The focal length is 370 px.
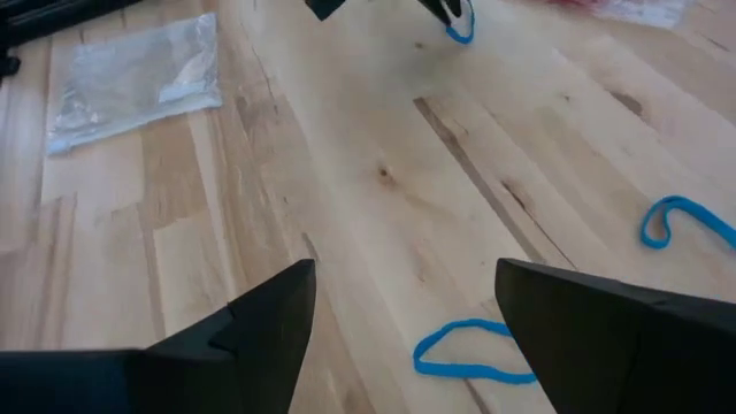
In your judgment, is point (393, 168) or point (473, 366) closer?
point (473, 366)

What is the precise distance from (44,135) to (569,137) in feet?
1.485

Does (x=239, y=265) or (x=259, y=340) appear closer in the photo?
(x=259, y=340)

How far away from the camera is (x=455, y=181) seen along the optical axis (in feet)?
0.844

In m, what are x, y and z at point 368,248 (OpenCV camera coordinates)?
(-0.001, 0.025, 0.240)

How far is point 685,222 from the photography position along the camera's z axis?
0.220m

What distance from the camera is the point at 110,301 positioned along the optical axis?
0.802 feet

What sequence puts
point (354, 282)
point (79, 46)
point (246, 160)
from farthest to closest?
1. point (79, 46)
2. point (246, 160)
3. point (354, 282)

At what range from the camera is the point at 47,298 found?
25.3cm

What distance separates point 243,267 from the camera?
0.245 metres

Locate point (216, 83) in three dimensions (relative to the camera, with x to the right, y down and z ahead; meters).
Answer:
(-0.144, -0.118, 0.347)

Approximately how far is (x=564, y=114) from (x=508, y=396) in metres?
0.201

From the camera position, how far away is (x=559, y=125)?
270 millimetres

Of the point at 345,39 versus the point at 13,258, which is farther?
the point at 345,39

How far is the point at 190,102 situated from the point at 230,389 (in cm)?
34.2

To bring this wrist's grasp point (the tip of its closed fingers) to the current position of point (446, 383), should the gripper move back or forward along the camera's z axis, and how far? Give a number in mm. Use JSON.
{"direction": "forward", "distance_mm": 83}

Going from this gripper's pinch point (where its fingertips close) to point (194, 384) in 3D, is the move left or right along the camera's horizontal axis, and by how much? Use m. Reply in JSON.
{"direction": "left", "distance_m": 0.032}

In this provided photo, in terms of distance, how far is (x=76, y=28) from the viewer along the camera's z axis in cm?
43.7

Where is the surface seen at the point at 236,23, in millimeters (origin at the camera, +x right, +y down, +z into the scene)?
(-143, -199, 396)

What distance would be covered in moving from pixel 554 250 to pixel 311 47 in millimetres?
279

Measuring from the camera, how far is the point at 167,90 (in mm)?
352

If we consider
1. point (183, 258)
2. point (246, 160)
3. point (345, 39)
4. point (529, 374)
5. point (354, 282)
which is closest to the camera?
point (529, 374)

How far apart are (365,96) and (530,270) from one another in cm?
25.1

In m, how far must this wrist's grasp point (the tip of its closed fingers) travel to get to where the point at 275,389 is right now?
0.049

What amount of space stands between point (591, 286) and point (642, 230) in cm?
18.5

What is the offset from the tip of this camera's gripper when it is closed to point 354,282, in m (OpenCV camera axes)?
(-0.020, 0.026, 0.120)

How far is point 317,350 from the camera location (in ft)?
0.689
